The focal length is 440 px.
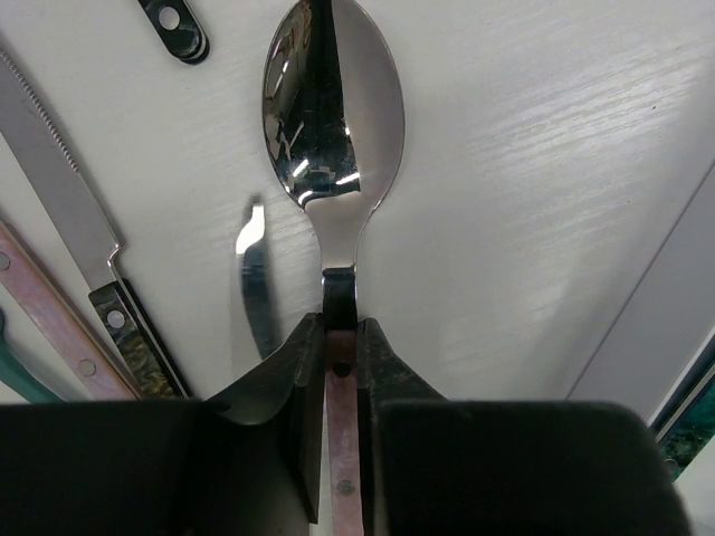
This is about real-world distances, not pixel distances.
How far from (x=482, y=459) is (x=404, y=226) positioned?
115mm

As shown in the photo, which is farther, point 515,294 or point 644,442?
point 515,294

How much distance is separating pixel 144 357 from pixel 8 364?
0.052 metres

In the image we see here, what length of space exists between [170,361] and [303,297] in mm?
55

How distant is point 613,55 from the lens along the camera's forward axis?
128 millimetres

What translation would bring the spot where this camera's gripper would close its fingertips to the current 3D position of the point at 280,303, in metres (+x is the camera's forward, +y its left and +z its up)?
(0.000, 0.021, 0.006)

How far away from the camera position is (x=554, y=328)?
0.479 ft

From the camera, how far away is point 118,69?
138mm

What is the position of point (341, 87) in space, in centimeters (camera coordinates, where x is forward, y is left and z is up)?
(11.6, 0.5, 5.0)

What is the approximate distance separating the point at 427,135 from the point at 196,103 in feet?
0.244

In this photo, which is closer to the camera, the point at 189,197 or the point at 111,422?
the point at 111,422

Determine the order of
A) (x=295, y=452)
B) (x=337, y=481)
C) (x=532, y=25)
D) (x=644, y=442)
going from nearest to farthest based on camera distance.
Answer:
(x=644, y=442) < (x=295, y=452) < (x=532, y=25) < (x=337, y=481)

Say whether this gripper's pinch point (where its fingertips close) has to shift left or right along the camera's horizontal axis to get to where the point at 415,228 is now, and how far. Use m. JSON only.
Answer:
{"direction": "right", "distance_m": 0.023}

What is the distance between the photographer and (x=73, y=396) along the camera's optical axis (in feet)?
0.531

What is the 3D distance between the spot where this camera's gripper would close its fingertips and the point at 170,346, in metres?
0.063

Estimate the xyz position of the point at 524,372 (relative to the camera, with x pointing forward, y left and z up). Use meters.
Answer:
(0.149, -0.056, -0.034)

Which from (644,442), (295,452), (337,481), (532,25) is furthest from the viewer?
(337,481)

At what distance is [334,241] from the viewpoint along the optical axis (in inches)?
5.34

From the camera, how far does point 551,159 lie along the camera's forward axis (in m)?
0.135

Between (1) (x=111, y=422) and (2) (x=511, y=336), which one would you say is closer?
(1) (x=111, y=422)

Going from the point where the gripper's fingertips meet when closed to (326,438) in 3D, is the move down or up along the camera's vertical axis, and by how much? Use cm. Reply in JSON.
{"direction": "down", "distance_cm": 4.2}

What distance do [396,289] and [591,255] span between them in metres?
0.064

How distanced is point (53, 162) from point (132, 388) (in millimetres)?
82

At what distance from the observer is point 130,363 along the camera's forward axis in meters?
0.152

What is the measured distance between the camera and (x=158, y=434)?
3.3 centimetres

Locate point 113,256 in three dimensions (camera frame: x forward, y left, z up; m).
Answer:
(0.149, 0.085, 0.006)

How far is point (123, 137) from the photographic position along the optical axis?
0.468ft
